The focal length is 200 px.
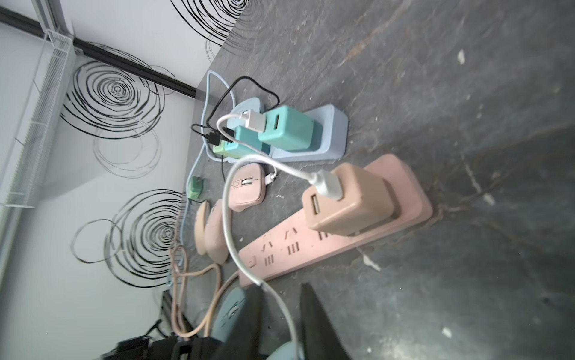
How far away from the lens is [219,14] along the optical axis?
1.830 feet

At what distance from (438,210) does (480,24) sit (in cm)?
11.6

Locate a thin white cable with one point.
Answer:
[229, 237]

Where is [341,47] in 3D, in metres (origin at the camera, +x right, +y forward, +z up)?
(0.067, 0.223, 0.136)

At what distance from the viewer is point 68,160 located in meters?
0.609

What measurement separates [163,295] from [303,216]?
0.752m

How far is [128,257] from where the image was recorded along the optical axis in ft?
2.173

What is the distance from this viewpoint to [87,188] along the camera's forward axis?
626 mm

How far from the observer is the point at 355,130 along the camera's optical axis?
0.193m

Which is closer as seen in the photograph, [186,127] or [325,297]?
[325,297]

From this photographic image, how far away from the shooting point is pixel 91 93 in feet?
2.179

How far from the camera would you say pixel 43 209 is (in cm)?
56.4

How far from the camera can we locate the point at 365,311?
0.160 m

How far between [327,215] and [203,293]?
42.7cm

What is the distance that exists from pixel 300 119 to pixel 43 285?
2.698ft

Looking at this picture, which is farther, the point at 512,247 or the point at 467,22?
the point at 467,22

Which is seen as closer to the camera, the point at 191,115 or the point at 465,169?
the point at 465,169

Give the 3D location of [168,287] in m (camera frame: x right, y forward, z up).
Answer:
(-0.372, 0.663, -0.334)

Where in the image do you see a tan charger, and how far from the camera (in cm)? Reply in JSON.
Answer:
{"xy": [348, 199], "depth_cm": 10.2}
